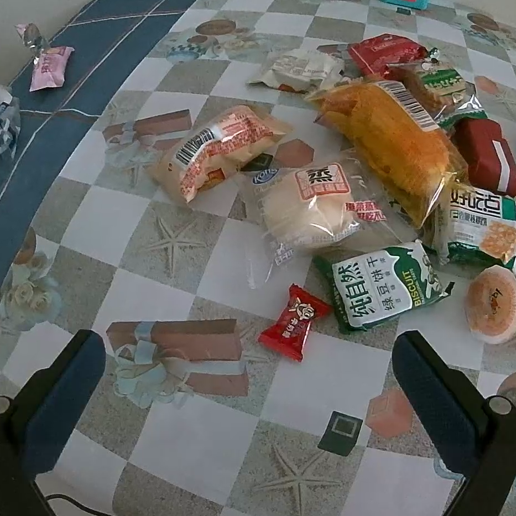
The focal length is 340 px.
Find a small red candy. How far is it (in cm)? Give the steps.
Pixel: (286, 335)
Endpoints: (278, 352), (311, 295)
Apparent span = sqrt((311 - 278)**2 + (352 - 295)**2) = 66 px
Real span ~ 3.9 cm
Depth = focal length * real span / apparent span = 340 * 3.9 / 66 = 20.1 cm
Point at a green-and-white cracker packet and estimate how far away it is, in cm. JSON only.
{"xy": [477, 223], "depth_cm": 18.7}
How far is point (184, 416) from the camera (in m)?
0.184
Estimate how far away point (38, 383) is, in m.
0.069
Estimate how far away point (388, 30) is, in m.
0.329
